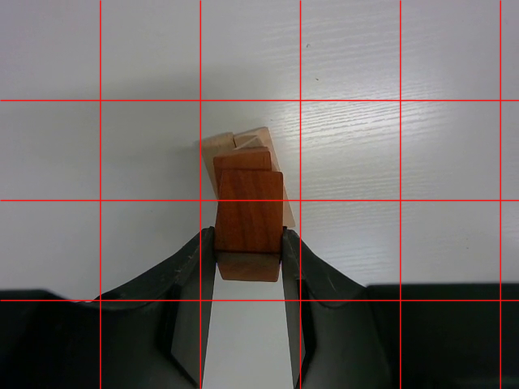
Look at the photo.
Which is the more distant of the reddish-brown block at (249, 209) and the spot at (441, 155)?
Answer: Of the reddish-brown block at (249, 209) and the spot at (441, 155), the more remote from the camera is the spot at (441, 155).
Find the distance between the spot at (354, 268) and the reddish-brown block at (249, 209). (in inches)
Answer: Between the spot at (354, 268) and the reddish-brown block at (249, 209), the distance is 5.9 inches.
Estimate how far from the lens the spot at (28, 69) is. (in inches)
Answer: The depth of the spot at (28, 69) is 8.6 inches.
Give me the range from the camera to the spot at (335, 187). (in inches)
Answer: From the lens, the spot at (335, 187) is about 9.5 inches away.
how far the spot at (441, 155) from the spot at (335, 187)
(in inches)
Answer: The segment joining the spot at (441, 155) and the spot at (335, 187) has a length of 3.2 inches.
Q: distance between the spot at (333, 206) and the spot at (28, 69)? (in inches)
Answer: The spot at (333, 206) and the spot at (28, 69) sit about 9.4 inches from each other.
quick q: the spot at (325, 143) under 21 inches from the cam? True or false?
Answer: true
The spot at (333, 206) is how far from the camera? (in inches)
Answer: The distance between the camera and the spot at (333, 206) comes out to 9.6 inches.
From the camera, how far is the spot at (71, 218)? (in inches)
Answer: The z-distance from the camera to the spot at (71, 218) is 9.6 inches.
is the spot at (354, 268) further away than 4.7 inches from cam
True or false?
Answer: true
